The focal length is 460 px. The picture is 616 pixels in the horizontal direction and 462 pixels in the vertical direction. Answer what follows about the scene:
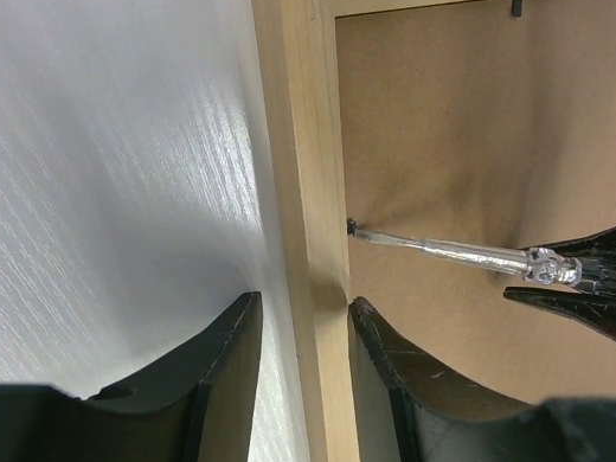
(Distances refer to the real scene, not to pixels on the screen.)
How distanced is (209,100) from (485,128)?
10.5cm

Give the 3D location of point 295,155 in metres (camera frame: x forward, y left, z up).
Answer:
(0.128, 0.003, 0.021)

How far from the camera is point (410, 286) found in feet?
0.585

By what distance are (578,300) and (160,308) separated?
141 mm

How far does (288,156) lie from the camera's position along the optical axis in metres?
0.129

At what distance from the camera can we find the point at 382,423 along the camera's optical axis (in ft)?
0.244

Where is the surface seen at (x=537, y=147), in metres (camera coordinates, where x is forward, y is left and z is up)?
(0.191, -0.094, 0.034)

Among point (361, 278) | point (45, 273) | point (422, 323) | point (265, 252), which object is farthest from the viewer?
point (422, 323)

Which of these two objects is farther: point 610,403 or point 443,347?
point 443,347

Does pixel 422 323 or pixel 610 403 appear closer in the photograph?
pixel 610 403

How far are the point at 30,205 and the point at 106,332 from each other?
40 millimetres

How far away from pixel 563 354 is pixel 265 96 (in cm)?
23.7

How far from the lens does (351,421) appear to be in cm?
18.5

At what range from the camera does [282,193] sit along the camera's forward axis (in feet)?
0.445

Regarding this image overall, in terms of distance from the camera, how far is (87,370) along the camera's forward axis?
0.125 m

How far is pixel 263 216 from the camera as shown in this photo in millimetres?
138

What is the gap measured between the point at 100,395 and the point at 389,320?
125mm

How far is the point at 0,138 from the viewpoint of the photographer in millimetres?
98

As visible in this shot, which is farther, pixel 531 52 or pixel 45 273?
pixel 531 52

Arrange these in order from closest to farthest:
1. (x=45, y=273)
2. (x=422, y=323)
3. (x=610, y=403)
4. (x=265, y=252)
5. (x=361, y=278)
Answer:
1. (x=610, y=403)
2. (x=45, y=273)
3. (x=265, y=252)
4. (x=361, y=278)
5. (x=422, y=323)

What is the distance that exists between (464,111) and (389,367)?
0.110m

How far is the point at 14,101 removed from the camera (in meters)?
0.098

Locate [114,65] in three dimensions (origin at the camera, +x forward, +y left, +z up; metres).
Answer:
(0.105, 0.044, 0.038)
